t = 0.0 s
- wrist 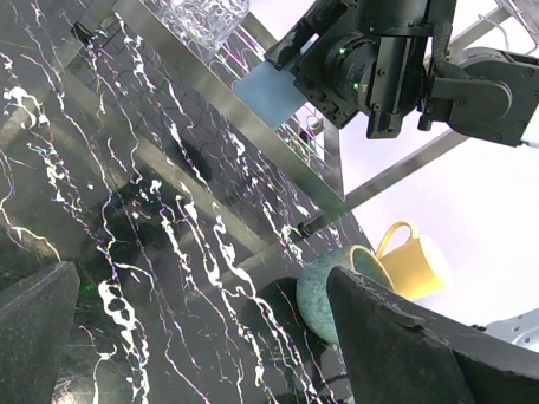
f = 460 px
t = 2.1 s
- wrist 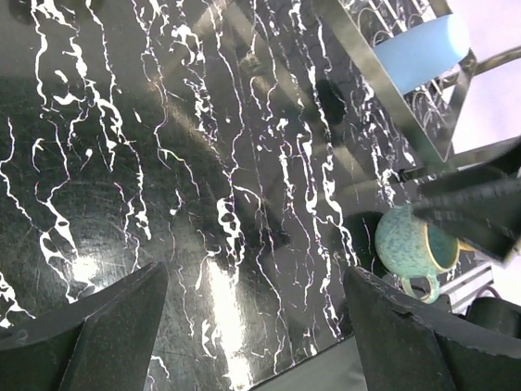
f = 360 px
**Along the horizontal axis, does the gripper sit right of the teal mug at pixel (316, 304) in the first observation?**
no

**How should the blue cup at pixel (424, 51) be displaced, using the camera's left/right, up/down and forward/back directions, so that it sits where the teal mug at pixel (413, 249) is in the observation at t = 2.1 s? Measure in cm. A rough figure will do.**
0 cm left, 25 cm down, 3 cm forward

